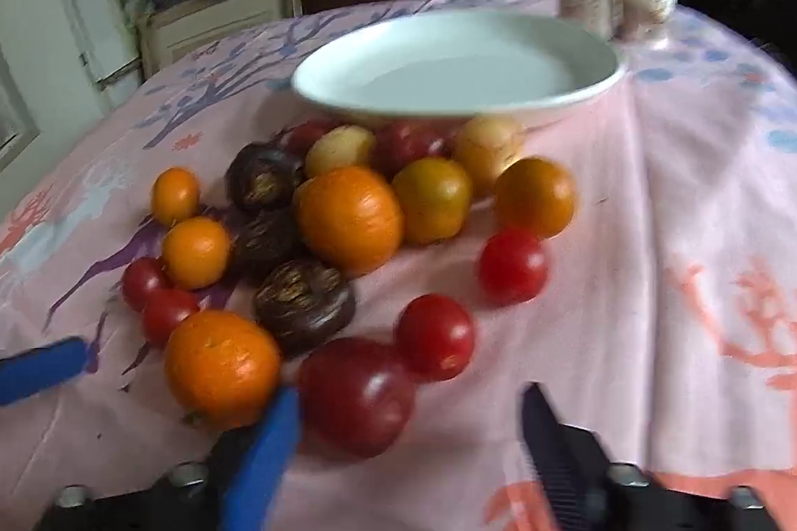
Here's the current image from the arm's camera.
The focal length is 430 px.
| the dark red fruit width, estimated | 3.7 centimeters |
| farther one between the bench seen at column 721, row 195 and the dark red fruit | The bench |
